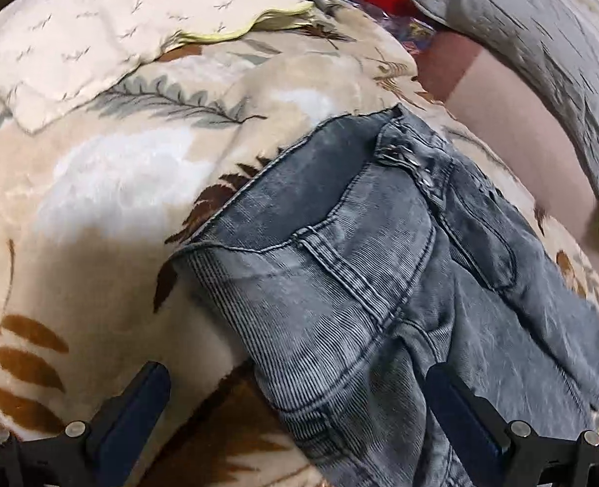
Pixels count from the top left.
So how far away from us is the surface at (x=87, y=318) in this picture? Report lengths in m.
0.101 m.
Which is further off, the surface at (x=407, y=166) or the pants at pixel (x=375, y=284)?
Farther: the surface at (x=407, y=166)
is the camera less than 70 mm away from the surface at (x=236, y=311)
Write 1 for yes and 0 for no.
0
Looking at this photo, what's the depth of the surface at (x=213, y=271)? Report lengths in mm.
Roughly 117 mm.
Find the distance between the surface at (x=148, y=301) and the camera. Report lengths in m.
Roughly 0.116 m from the viewpoint.
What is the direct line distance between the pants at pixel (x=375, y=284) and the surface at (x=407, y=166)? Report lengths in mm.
It comes to 103 mm.
